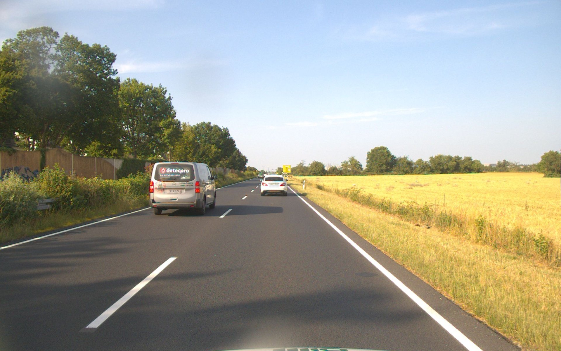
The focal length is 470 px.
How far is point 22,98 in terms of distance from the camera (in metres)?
42.6

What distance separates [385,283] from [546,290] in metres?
2.23

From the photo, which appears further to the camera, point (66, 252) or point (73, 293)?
point (66, 252)

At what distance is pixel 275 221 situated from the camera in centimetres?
1522

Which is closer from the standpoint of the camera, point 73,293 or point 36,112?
point 73,293

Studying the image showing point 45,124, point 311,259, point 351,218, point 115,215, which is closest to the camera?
point 311,259

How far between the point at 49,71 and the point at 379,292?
52.3 metres

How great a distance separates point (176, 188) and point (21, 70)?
33.1m

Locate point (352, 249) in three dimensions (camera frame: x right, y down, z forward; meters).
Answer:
(1.40, 1.52, 9.71)

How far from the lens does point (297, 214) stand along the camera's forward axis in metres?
18.0

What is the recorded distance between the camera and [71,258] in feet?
27.8

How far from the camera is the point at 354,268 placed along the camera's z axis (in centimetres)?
775

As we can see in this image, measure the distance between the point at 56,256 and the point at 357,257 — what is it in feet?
18.1

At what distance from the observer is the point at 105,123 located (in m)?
58.2

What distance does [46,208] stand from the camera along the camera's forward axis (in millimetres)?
14564

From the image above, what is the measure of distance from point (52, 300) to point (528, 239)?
1257 centimetres

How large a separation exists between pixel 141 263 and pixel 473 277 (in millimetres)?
5390

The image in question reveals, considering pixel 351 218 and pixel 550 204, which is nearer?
pixel 351 218

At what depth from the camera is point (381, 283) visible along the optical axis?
267 inches

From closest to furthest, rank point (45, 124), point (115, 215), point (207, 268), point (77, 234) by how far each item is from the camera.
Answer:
point (207, 268) < point (77, 234) < point (115, 215) < point (45, 124)

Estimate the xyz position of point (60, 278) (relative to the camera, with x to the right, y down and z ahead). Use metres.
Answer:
(-3.29, 1.47, 6.89)

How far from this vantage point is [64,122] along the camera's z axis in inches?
1925

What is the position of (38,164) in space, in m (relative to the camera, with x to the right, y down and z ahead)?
(-20.22, -0.65, 38.72)
